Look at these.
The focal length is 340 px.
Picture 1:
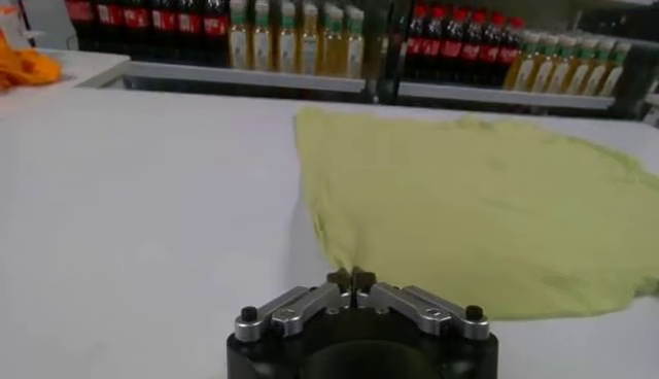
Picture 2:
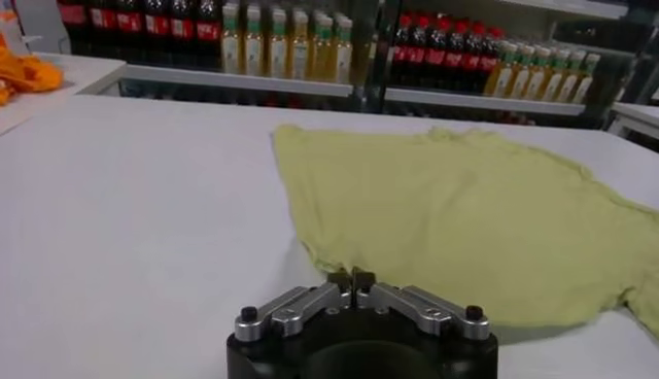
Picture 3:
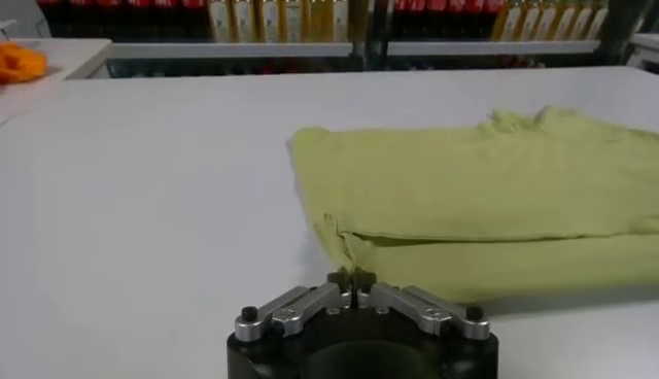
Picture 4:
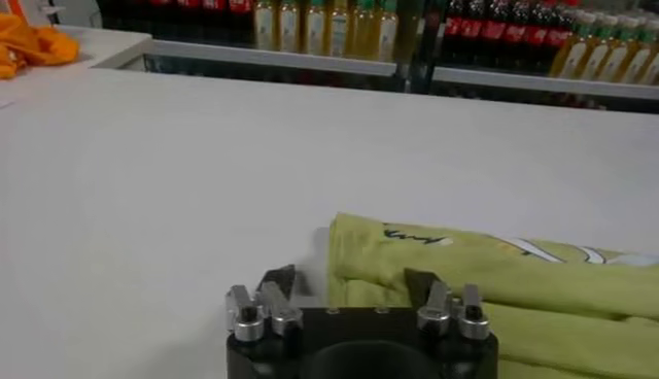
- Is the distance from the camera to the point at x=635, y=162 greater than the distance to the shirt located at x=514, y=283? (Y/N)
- Y
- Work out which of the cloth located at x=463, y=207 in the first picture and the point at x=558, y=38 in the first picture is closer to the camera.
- the cloth located at x=463, y=207 in the first picture
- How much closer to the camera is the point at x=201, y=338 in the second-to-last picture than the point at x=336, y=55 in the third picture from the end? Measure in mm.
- 897 millimetres
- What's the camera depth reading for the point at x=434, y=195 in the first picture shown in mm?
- 379 millimetres
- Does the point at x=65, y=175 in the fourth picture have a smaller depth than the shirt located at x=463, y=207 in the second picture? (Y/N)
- Y
